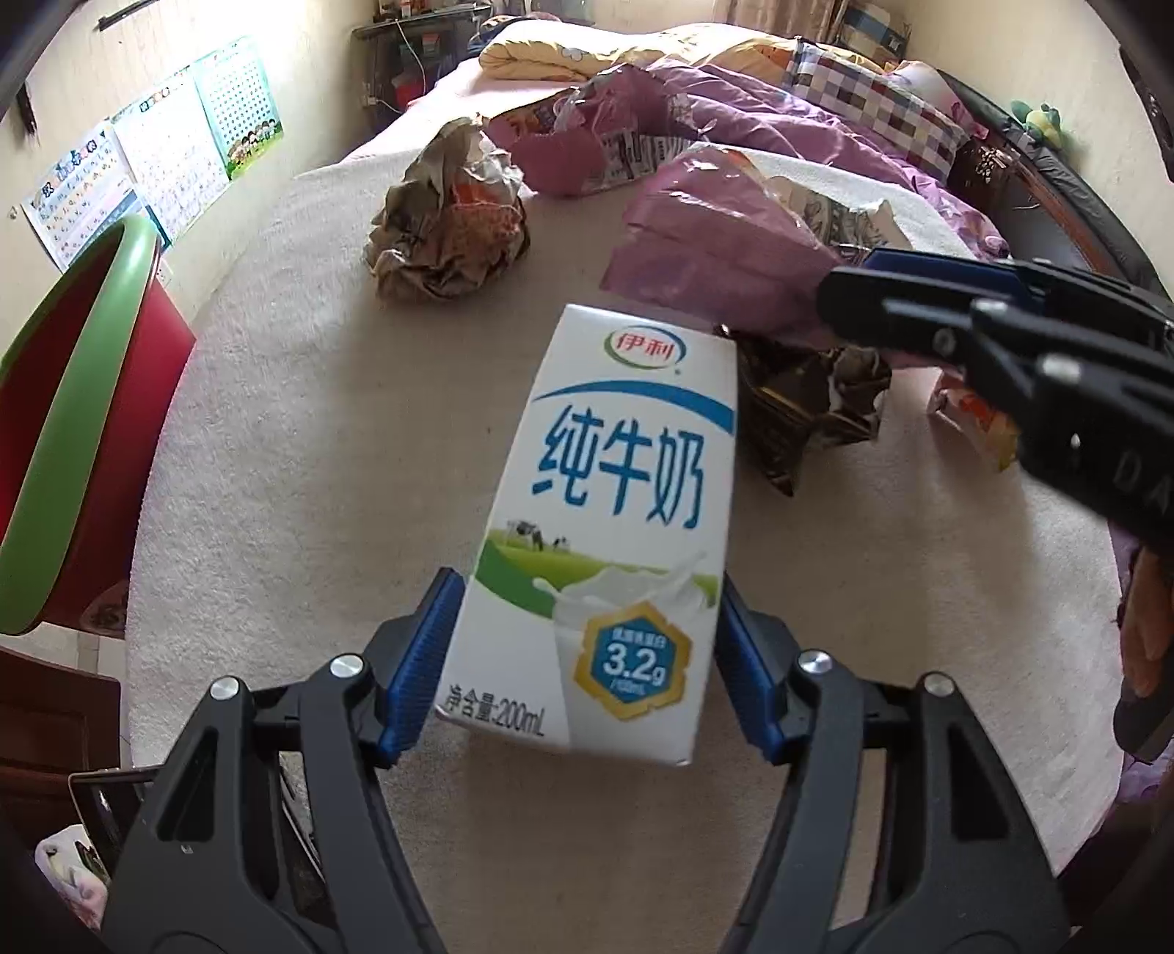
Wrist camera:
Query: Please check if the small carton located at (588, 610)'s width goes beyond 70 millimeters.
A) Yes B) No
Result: B
